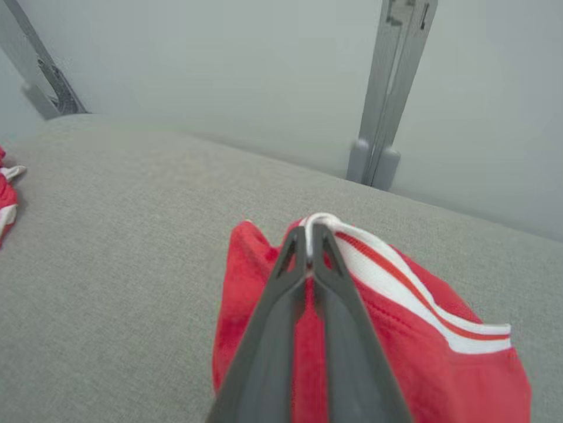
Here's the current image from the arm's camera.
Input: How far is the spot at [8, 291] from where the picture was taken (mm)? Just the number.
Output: 290
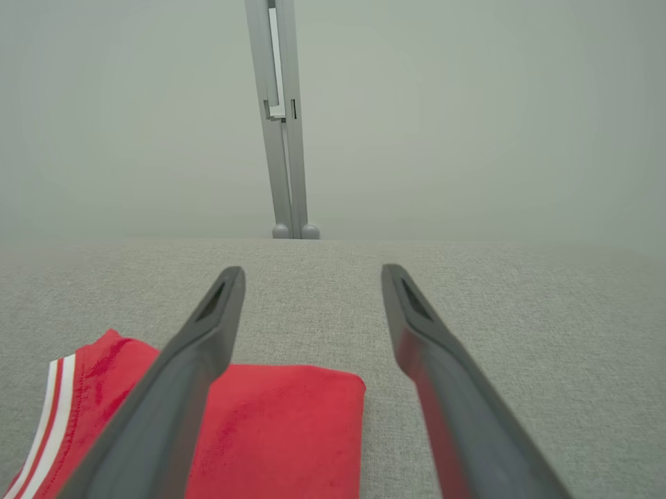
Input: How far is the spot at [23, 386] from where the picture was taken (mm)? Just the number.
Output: 250
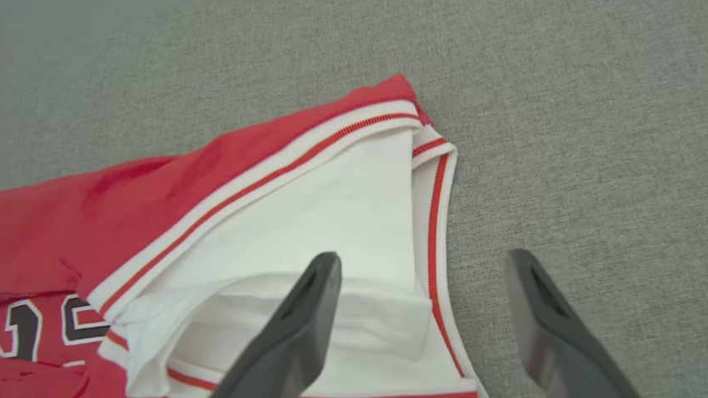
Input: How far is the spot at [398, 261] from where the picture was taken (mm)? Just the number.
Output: 157
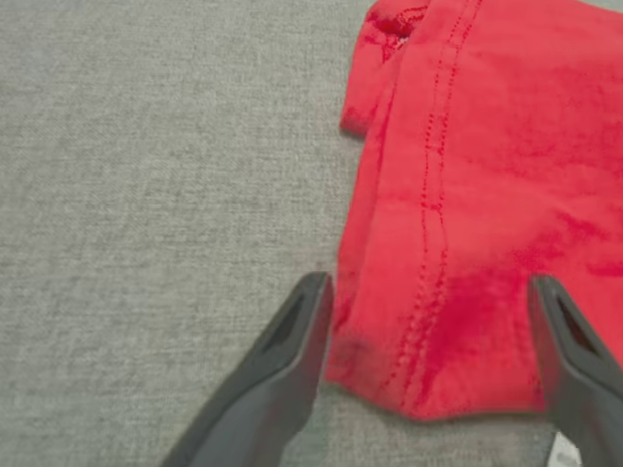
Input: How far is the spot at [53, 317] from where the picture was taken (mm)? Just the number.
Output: 123
